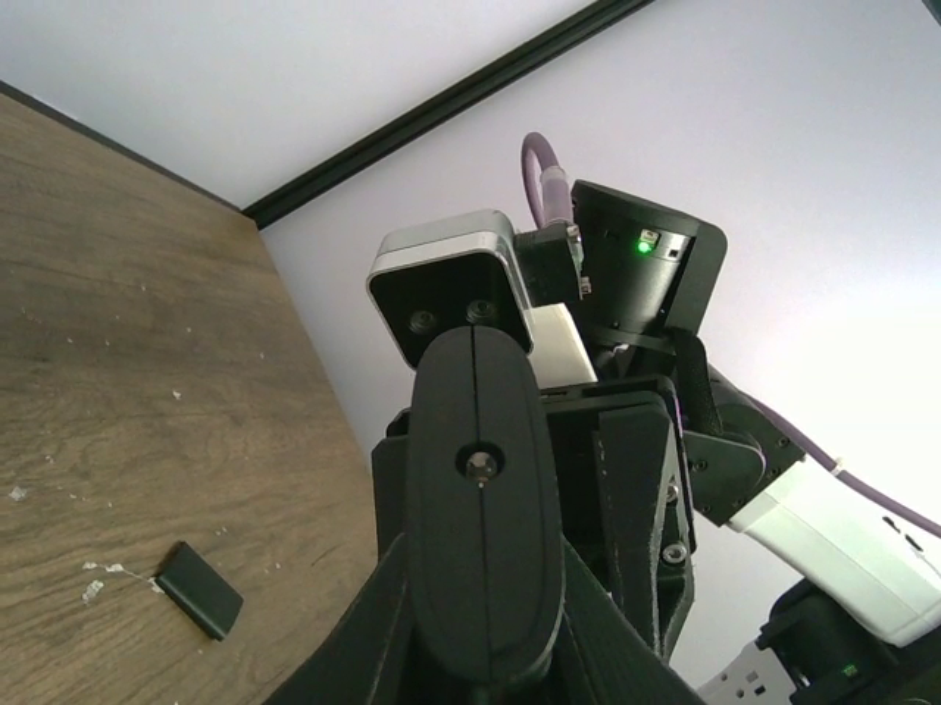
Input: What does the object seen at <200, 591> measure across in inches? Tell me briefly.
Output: Maybe 1.4in.
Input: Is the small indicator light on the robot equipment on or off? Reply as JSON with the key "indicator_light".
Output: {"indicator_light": "on"}
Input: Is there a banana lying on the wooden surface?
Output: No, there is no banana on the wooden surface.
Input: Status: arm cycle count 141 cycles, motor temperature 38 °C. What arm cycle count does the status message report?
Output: The reported arm cycle count is 141 cycles.
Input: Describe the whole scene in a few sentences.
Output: A robot arm with white and black parts, a silver-framed camera and a purple cable appears on the right, with a dark gripper finger in the foreground. To the left is a brown wood-grain surface with pale marks and a small dark rectangular object lying on it. Plain pale walls stand behind, with a black strip running along one of them.
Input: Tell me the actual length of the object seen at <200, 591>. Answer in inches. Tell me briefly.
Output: close to 2.6in
